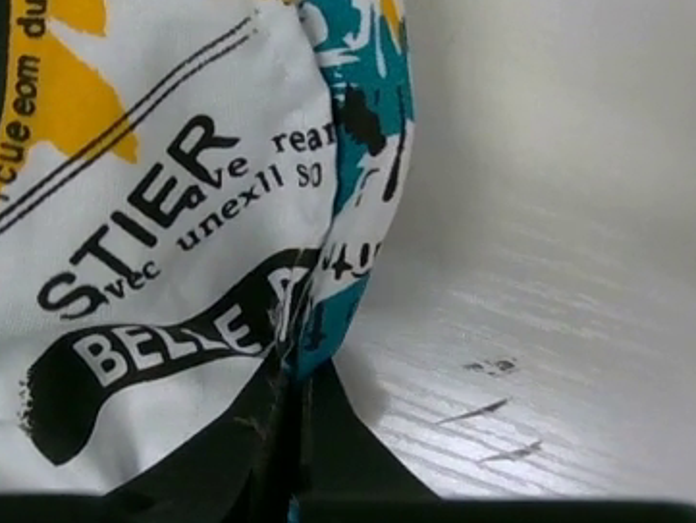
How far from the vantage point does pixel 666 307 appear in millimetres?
166

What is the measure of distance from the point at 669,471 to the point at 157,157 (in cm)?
13.8

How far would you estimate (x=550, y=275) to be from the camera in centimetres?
16.5

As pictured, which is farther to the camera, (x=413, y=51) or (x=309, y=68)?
(x=413, y=51)

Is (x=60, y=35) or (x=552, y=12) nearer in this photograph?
(x=60, y=35)

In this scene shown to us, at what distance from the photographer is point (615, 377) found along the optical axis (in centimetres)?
17.2

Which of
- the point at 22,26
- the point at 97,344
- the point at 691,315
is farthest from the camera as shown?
the point at 691,315

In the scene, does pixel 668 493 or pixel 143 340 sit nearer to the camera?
pixel 143 340

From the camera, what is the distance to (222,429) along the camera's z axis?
0.328 feet

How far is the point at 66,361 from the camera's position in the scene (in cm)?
13.9

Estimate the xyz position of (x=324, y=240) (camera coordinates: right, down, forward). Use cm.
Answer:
(-0.4, -0.4, 13.5)

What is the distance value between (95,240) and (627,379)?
4.68 inches

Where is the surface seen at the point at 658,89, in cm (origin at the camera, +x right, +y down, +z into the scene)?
(6.2, -3.4, 15.2)

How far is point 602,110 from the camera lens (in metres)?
0.15

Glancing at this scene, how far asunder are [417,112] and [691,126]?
55mm

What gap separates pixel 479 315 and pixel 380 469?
86 millimetres

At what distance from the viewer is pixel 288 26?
0.406ft

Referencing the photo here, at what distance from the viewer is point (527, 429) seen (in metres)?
0.18

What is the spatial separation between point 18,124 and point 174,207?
0.092 ft

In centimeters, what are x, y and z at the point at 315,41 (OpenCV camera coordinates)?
(-0.6, -3.7, 12.6)

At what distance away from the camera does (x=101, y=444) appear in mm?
148

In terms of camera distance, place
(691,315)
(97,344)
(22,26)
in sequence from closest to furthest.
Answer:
(22,26), (97,344), (691,315)
